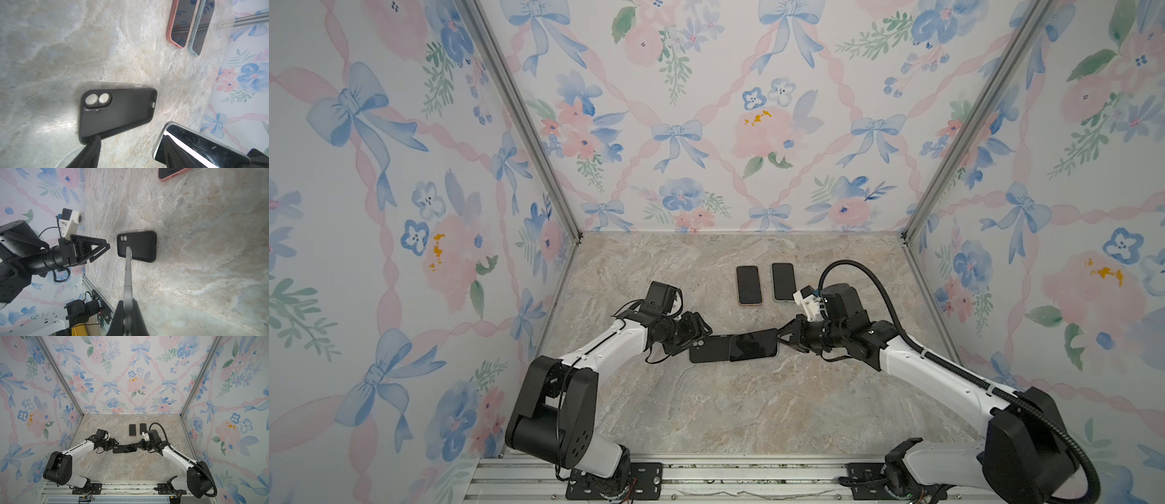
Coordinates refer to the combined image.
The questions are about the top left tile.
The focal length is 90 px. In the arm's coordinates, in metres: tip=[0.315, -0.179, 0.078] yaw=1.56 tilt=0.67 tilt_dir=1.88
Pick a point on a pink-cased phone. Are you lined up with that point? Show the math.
Pink-cased phone: pixel (169, 31)
Spot straight below the gripper: (105, 111)
Gap right in the picture ~ 0.139 m
Gap up in the picture ~ 0.122 m
Picture right, in the arm's axes = (cos(yaw), sin(yaw)) = (cos(1.56), sin(1.56)) = (0.011, 1.000)
Picture up, in the arm's axes = (-sin(yaw), cos(yaw)) = (-1.000, 0.011)
Move = gap right * picture right + gap up * picture up = 0.139 * (0.011, 1.000) + 0.122 * (-1.000, 0.011) = (-0.120, 0.140) m
Target = tip + move = (0.315, -0.179) + (-0.120, 0.140) = (0.195, -0.039) m
Distance to move = sqrt((-0.120)**2 + 0.140**2) = 0.184 m
Lined up (within 0.02 m)? 0.184 >= 0.02, so no
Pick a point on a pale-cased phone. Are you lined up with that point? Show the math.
Pale-cased phone: pixel (193, 43)
Spot straight below the gripper: (105, 111)
Gap right in the picture ~ 0.254 m
Gap up in the picture ~ 0.111 m
Picture right, in the arm's axes = (cos(yaw), sin(yaw)) = (cos(1.56), sin(1.56)) = (0.011, 1.000)
Picture up, in the arm's axes = (-sin(yaw), cos(yaw)) = (-1.000, 0.011)
Move = gap right * picture right + gap up * picture up = 0.254 * (0.011, 1.000) + 0.111 * (-1.000, 0.011) = (-0.108, 0.255) m
Target = tip + move = (0.315, -0.179) + (-0.108, 0.255) = (0.207, 0.076) m
Distance to move = sqrt((-0.108)**2 + 0.255**2) = 0.277 m
Lined up (within 0.02 m)? 0.277 >= 0.02, so no
